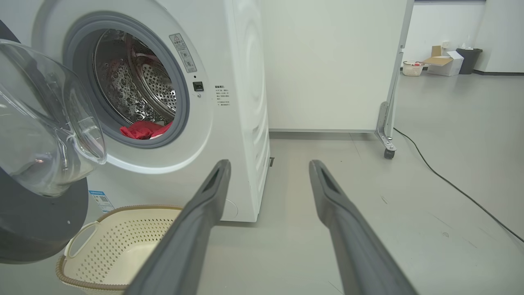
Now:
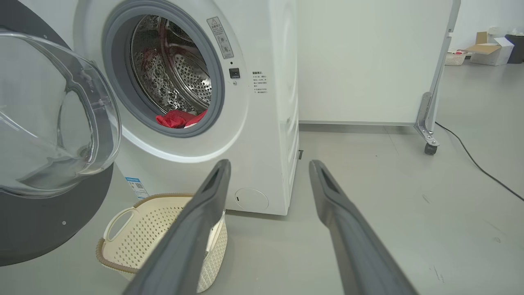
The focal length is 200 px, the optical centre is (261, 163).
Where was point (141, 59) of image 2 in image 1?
[105, 69]
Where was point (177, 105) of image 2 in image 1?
[144, 115]
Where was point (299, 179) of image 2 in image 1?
[270, 186]
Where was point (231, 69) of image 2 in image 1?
[194, 83]
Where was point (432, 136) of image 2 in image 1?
[390, 142]
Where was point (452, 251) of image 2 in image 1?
[407, 247]
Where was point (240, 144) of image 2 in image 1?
[207, 154]
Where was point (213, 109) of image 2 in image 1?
[179, 120]
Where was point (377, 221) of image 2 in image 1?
hidden
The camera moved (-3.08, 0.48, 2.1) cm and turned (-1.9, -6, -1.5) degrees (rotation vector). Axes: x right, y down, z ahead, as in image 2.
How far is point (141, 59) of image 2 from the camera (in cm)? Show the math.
Match in image 1: (105, 69)
Lens distortion: small
Corrected for the turn = (105, 69) rotated by (1.9, 6, 1.5) degrees = (137, 64)
Disparity in y = 64 - 59 = 5 px, too small to triangulate
Depth: about 52.7 cm
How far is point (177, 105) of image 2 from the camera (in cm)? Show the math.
Match in image 1: (144, 115)
Lens distortion: small
Corrected for the turn = (144, 115) rotated by (1.9, 6, 1.5) degrees = (171, 108)
Disparity in x = 171 - 177 = -6 px, too small to triangulate
Depth: about 60.6 cm
